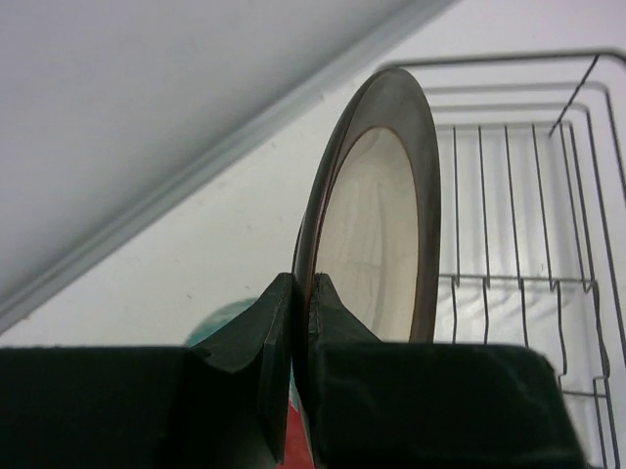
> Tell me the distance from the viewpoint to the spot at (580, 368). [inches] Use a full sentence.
In this image, the depth of the spot at (580, 368) is roughly 15.0 inches.
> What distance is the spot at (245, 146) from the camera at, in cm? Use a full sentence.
In camera coordinates, the spot at (245, 146) has a depth of 57.2 centimeters.
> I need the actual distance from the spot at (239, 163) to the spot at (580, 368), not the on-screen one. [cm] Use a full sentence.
The distance of the spot at (239, 163) from the spot at (580, 368) is about 47.8 centimeters.
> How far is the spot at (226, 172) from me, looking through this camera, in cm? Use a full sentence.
The distance from the camera to the spot at (226, 172) is 55.0 centimeters.
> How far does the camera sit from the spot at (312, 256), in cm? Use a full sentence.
The spot at (312, 256) lies at roughly 12.4 centimeters from the camera.
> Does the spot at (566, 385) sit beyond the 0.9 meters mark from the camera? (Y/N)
N
